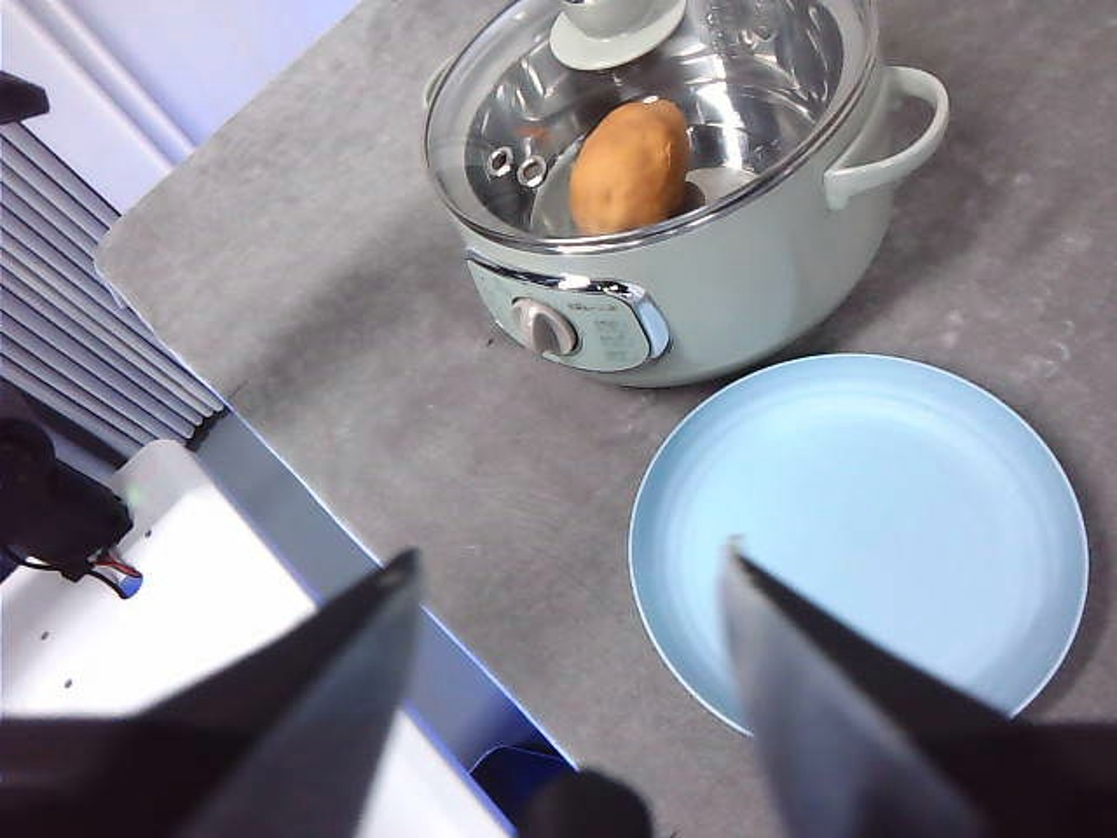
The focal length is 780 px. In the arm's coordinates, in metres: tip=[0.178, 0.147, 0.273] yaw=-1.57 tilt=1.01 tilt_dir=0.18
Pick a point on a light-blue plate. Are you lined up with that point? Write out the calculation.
Light-blue plate: at (864, 526)
Going straight down, the gripper lands at: (739, 818)
Gap right in the picture ~ 0.077 m
Gap up in the picture ~ 0.123 m
Picture right, in the arm's axes = (cos(yaw), sin(yaw)) = (cos(-1.57), sin(-1.57)) = (0.001, -1.000)
Picture up, in the arm's axes = (-sin(yaw), cos(yaw)) = (1.000, 0.001)
Move = gap right * picture right + gap up * picture up = 0.077 * (0.001, -1.000) + 0.123 * (1.000, 0.001) = (0.123, -0.077) m
Target = tip + move = (0.178, 0.147) + (0.123, -0.077) = (0.301, 0.070) m
Distance to move = sqrt(0.123**2 + (-0.077)**2) = 0.145 m
Lined up (within 0.02 m)? 0.145 >= 0.02, so no
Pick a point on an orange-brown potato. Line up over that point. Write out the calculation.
Orange-brown potato: at (629, 164)
Going straight down, the gripper lands at: (739, 818)
Gap right in the picture ~ -0.011 m
Gap up in the picture ~ 0.304 m
Picture right, in the arm's axes = (cos(yaw), sin(yaw)) = (cos(-1.57), sin(-1.57)) = (0.001, -1.000)
Picture up, in the arm's axes = (-sin(yaw), cos(yaw)) = (1.000, 0.001)
Move = gap right * picture right + gap up * picture up = -0.011 * (0.001, -1.000) + 0.304 * (1.000, 0.001) = (0.304, 0.011) m
Target = tip + move = (0.178, 0.147) + (0.304, 0.011) = (0.482, 0.158) m
Distance to move = sqrt(0.304**2 + 0.011**2) = 0.304 m
Lined up to begin with (within 0.02 m)? 0.304 >= 0.02, so no
